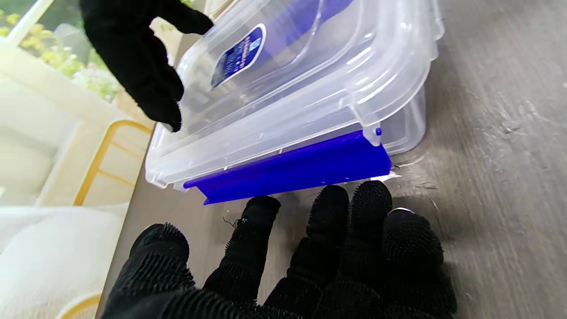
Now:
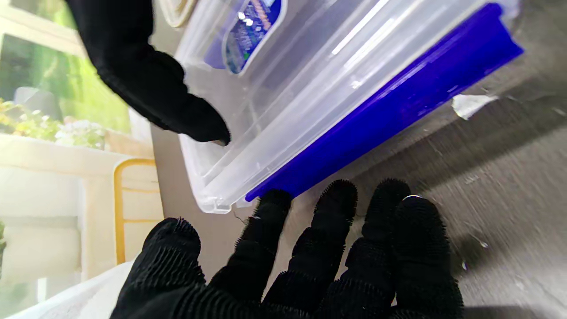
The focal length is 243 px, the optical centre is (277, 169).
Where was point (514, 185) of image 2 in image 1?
hidden
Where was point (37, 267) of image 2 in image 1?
[1, 177]
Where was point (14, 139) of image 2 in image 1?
[36, 63]
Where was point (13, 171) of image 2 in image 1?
[23, 88]
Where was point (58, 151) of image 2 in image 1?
[69, 88]
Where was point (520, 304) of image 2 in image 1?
out of view
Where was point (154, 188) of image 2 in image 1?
[139, 154]
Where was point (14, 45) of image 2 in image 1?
out of view
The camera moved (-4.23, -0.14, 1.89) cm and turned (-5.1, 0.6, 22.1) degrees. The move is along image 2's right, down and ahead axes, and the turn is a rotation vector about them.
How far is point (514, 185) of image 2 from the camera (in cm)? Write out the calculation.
Match in image 1: hidden, so can't triangulate
Depth ≈ 10.2 cm
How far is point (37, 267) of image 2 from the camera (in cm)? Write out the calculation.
Match in image 1: (1, 177)
Lens distortion: too large to triangulate
Depth ≈ 26.9 cm
